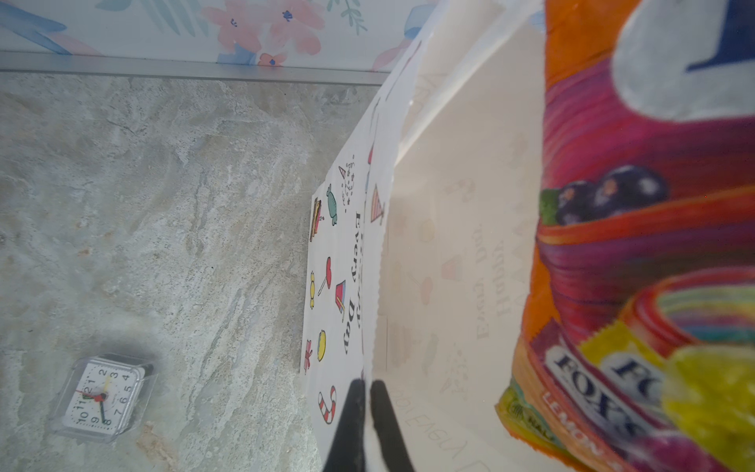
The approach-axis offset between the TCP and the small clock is 0.098 metres.
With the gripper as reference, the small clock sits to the left.
